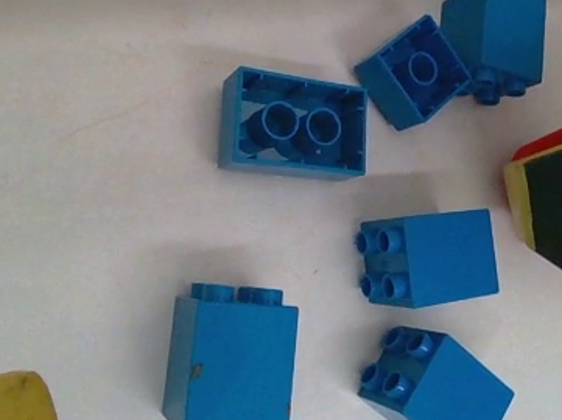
Which lies at the greater depth: the blue brick seen at x=287, y=125 or the blue block seen at x=231, y=363? Reply in plain English.
Answer: My answer is the blue brick.
Estimate how far the blue block seen at x=231, y=363 lies from the blue brick seen at x=287, y=125 in the physical scene. Answer in inches. Reply in plain English.
Answer: The distance is about 3.1 inches.
Can the hand, opened 2.7 inches, get around the blue brick seen at x=287, y=125? (Y/N)
Answer: Y
Could you tell me how long the blue brick seen at x=287, y=125 is in the real world in inches? Reply in plain English.
Answer: It comes to about 2.0 inches.
Planning a pinch grasp on the blue lego seen at x=417, y=73: how wide is it in inches? Reply in plain English.
Answer: That'd be about 1.5 inches.
Let me know the depth of the blue lego seen at x=417, y=73. Answer in inches. Reply in plain English.
Answer: 9.5 inches or so.
